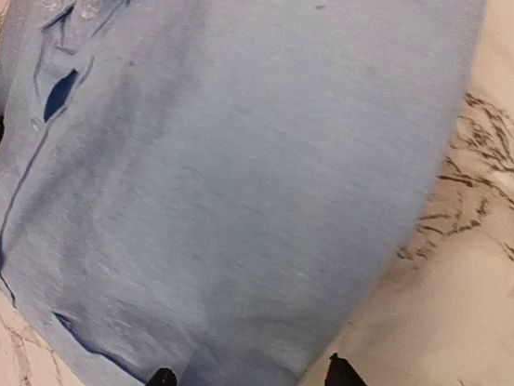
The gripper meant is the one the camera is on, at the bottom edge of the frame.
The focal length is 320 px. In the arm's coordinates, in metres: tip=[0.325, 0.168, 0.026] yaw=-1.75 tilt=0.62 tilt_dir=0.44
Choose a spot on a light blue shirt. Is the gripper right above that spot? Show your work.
Light blue shirt: at (198, 213)
Spot straight below the gripper: (263, 363)
Offset right in the image ≈ -0.025 m
Offset up in the image ≈ 0.056 m
Image right, in the arm's axes = (cos(yaw), sin(yaw)) = (cos(-1.75), sin(-1.75)) = (-0.178, -0.984)
Image up, in the arm's axes = (-sin(yaw), cos(yaw)) = (0.984, -0.178)
Move = offset right × image right + offset up × image up = -0.025 × (-0.178, -0.984) + 0.056 × (0.984, -0.178) = (0.060, 0.015) m
Goal = tip + move = (0.325, 0.168) + (0.060, 0.015) = (0.385, 0.183) m
Length of the move = √(0.060² + 0.015²) = 0.062 m
Lined up (within 0.02 m)? 0.062 ≥ 0.02, so no
